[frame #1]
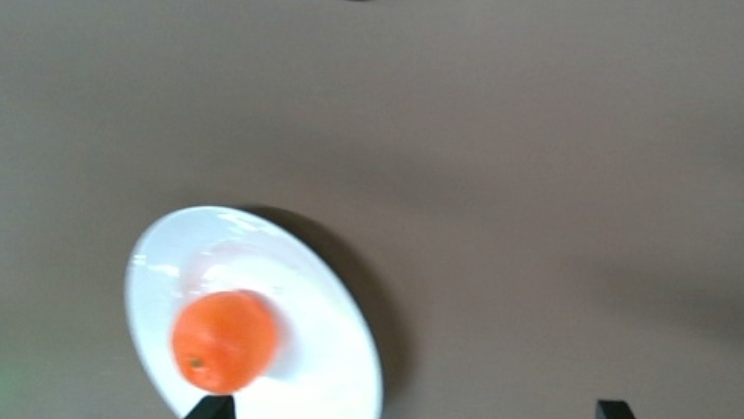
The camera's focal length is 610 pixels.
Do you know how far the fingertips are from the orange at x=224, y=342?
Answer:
303 millimeters
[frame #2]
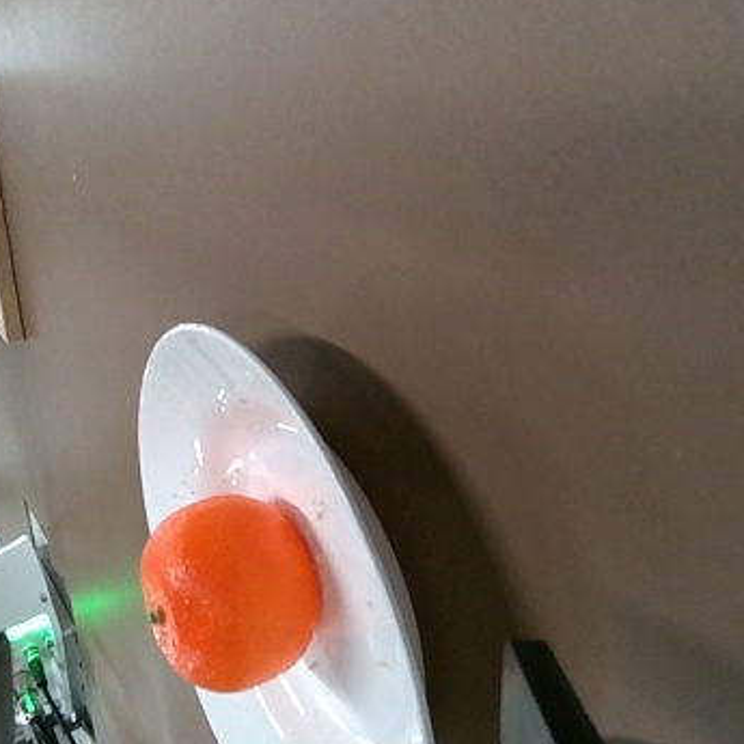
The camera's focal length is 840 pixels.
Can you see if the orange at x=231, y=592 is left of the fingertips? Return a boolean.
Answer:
true
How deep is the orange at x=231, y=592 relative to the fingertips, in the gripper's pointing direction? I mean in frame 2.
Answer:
130 millimeters
